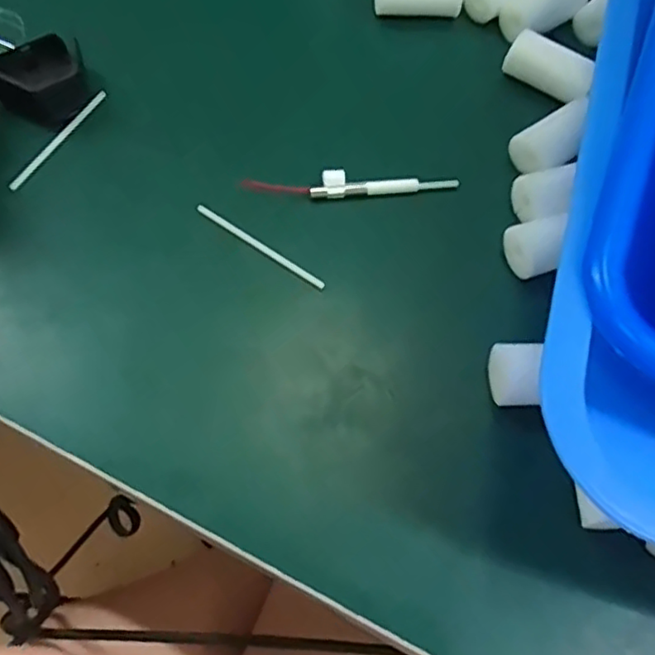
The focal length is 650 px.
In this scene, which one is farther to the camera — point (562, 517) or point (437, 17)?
point (437, 17)

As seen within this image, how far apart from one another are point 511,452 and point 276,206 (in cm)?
13.2

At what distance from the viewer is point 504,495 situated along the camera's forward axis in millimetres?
220

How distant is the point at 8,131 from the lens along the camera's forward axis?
10.75 inches

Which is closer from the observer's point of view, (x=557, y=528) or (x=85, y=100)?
(x=557, y=528)

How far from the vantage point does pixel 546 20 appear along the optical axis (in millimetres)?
310

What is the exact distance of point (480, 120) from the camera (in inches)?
12.54

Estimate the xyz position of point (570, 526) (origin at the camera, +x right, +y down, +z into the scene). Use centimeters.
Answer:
(7.7, 6.3, 20.6)

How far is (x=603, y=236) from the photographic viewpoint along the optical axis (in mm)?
189

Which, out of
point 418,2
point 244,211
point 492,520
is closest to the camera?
point 492,520

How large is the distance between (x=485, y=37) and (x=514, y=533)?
0.24 metres

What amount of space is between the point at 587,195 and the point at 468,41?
15.8 centimetres

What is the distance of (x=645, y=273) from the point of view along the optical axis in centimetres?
18.4

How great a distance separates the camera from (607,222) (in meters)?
0.19

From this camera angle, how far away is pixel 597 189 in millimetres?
197

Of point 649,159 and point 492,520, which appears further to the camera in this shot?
point 492,520

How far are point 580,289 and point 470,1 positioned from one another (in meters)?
0.20

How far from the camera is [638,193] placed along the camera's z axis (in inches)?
7.62

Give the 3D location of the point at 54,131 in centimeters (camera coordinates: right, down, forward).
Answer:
(-11.3, -8.1, 26.9)

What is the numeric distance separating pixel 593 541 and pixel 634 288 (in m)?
0.08

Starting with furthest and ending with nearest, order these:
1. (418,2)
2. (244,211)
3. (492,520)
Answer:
1. (418,2)
2. (244,211)
3. (492,520)

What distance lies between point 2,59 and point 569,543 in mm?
289

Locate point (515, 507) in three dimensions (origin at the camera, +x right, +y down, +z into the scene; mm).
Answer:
(63, 60, 217)
